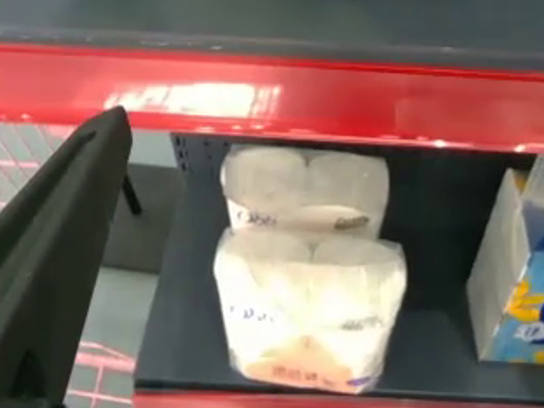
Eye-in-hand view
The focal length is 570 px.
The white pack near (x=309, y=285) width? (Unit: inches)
That'd be about 5.8 in.
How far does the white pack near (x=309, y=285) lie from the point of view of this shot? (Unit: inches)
The depth is 18.8 in.
